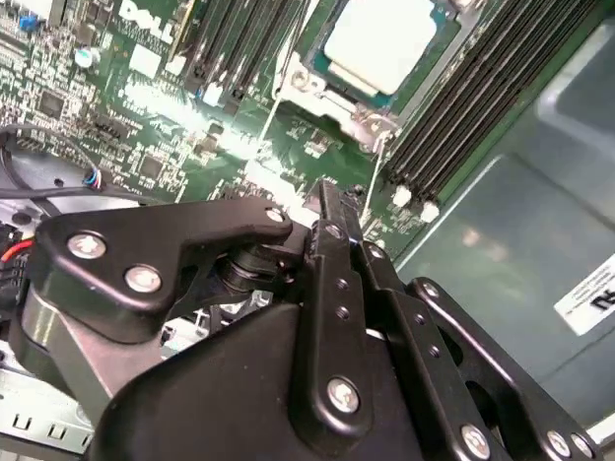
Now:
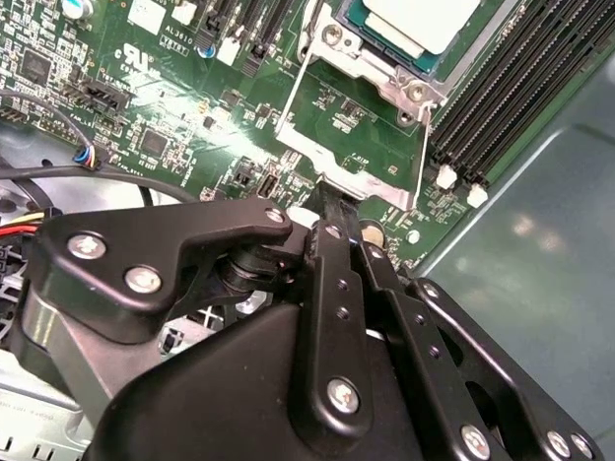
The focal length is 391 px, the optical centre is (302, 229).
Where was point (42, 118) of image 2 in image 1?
[56, 146]
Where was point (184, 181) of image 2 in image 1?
[178, 199]
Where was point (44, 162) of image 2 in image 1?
[57, 181]
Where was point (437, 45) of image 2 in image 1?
[389, 88]
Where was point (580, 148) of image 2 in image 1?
[512, 173]
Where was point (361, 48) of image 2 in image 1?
[325, 89]
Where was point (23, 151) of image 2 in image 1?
[38, 172]
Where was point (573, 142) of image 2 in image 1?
[507, 167]
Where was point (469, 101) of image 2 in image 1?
[420, 133]
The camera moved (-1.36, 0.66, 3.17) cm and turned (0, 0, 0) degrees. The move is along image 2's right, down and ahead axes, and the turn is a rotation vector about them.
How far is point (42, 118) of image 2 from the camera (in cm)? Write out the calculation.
Match in image 1: (56, 146)
Lens distortion: small
Without the rotation = (56, 146) rotated by (0, 0, 0) degrees = (56, 146)
Parallax in y = 146 - 118 = 28 px
Pixels from centre = 146 - 229 = -83 px
Depth = (focal length · move down - pixels from centre · move ahead) / parallax = (391 · 0.66 - (-83) · 3.17) / 28 = (258.06 - (-263.11)) / 28 = 521.17 / 28 = 18.6 cm
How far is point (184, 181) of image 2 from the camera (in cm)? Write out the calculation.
Match in image 1: (178, 199)
Lens distortion: small
Without the rotation = (178, 199) rotated by (0, 0, 0) degrees = (178, 199)
Parallax in y = 199 - 181 = 18 px
Pixels from centre = 199 - 229 = -30 px
Depth = (focal length · move down - pixels from centre · move ahead) / parallax = (391 · 0.66 - (-30) · 3.17) / 18 = (258.06 - (-95.1)) / 18 = 353.16 / 18 = 19.6 cm
